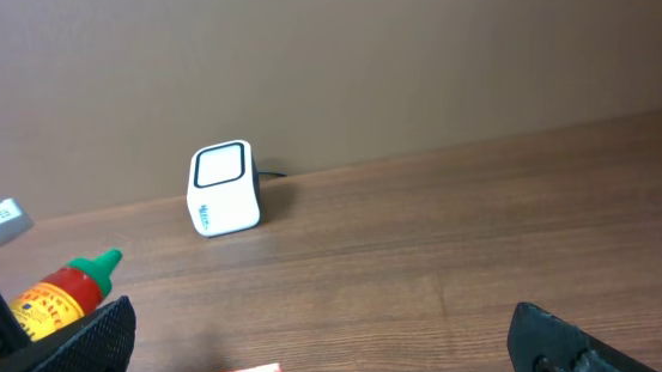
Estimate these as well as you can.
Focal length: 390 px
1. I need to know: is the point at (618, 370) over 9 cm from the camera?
No.
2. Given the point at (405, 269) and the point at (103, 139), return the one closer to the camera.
The point at (405, 269).
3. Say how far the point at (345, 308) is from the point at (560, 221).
Approx. 24.1 cm.
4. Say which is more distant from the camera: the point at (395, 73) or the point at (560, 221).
The point at (395, 73).
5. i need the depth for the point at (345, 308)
Approx. 35.6 cm.
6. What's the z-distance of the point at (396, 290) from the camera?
Approx. 36.3 cm.
